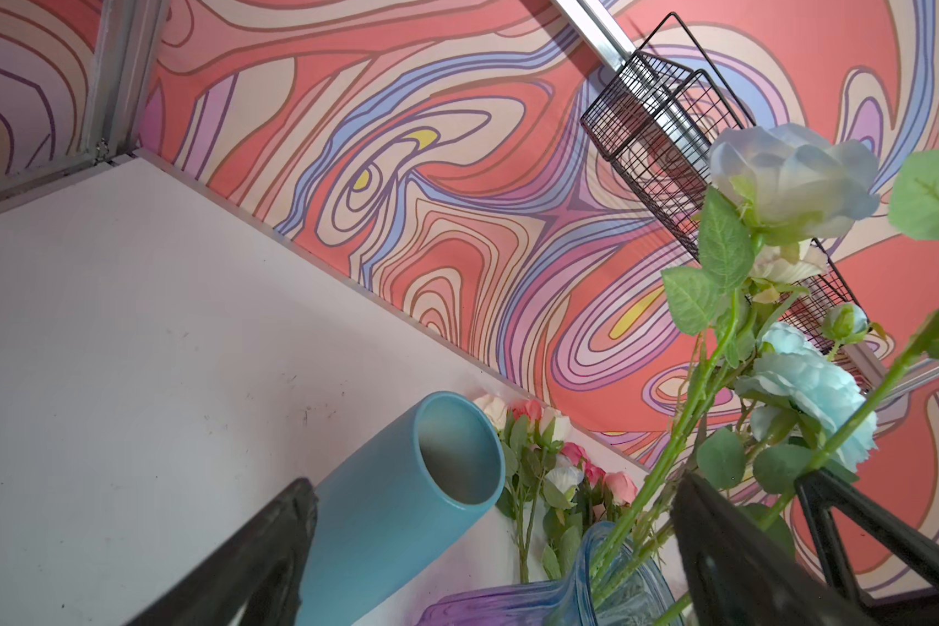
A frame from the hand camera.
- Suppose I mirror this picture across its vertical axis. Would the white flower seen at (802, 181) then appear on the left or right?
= left
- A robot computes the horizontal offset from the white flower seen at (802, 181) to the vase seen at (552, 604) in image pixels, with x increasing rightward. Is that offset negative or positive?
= negative
